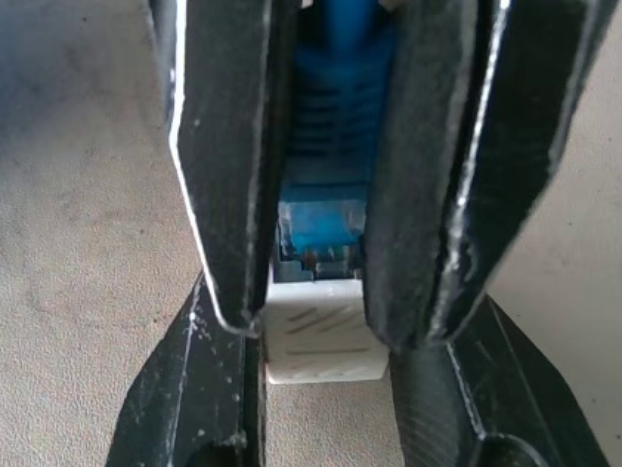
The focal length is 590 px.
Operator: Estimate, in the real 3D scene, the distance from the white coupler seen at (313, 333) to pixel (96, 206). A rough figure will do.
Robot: Looks like 0.06 m.
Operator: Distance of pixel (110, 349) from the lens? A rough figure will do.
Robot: Roughly 0.10 m from the viewpoint.
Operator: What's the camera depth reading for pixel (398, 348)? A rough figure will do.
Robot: Approximately 0.06 m.
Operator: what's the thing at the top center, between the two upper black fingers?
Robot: blue network cable plug
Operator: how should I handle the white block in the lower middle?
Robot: Hold it steady by its sides and keep the end facing the plug clear.
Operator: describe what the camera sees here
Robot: Black gripper fingers surround a blue network cable plug lined up with a white connector block, over a beige textured surface.
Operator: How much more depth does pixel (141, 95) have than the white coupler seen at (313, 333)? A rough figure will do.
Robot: 0.04 m.
